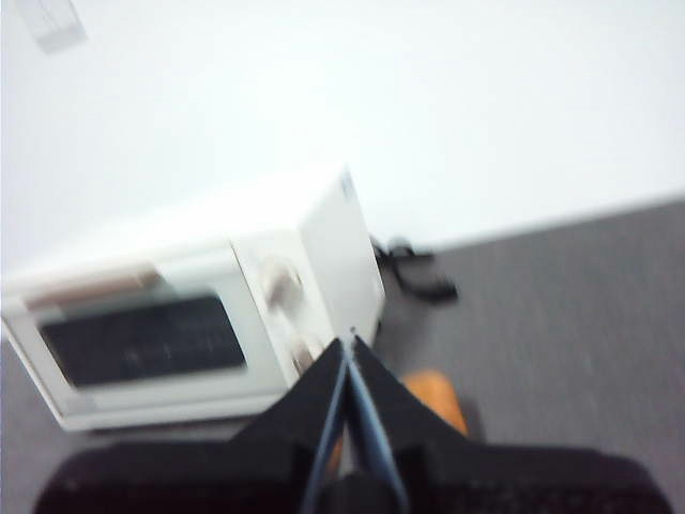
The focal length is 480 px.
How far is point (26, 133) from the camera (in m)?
0.820
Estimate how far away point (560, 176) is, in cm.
74.3
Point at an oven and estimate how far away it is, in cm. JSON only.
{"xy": [204, 322], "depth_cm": 45.8}
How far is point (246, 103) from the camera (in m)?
0.756
